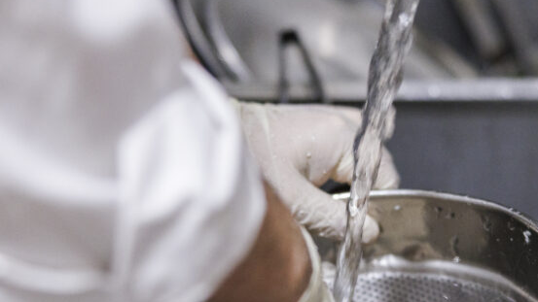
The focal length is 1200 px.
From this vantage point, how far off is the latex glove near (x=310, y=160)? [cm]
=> 85.0 centimeters
